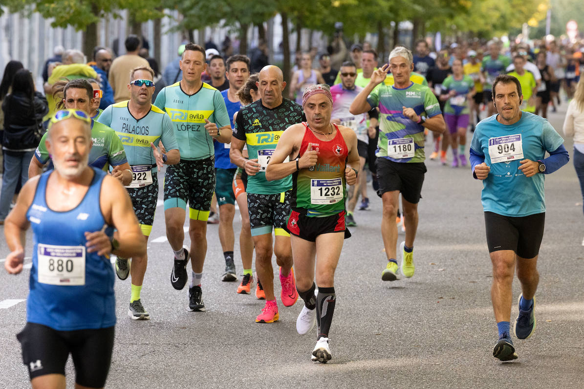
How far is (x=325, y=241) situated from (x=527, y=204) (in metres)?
1.35

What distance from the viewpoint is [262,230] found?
15627 mm

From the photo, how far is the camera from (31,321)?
28.1ft

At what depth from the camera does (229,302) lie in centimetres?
1703

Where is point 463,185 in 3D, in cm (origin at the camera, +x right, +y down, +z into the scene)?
(289, -15, 3467)

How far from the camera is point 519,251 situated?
13.7 metres

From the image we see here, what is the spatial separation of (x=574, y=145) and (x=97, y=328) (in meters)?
14.4

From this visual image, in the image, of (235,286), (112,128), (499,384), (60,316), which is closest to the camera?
(60,316)

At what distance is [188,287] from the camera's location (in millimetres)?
18147

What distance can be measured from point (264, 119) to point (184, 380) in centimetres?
371

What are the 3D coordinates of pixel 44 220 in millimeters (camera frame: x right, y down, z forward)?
(-1020, 106, 8461)

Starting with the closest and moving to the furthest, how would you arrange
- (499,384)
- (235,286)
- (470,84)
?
(499,384)
(235,286)
(470,84)

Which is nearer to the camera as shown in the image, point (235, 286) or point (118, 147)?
point (118, 147)

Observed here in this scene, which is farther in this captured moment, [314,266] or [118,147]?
[314,266]

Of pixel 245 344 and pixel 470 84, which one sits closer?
pixel 245 344

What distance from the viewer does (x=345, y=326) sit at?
15425 mm

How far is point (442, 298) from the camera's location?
689 inches

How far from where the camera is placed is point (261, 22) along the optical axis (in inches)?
2108

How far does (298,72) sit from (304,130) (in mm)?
23188

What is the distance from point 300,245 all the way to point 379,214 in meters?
14.3

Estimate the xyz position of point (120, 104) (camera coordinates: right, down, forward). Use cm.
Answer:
(-130, -68, 1557)

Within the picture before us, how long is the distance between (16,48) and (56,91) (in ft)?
213

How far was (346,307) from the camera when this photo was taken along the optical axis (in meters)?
16.8
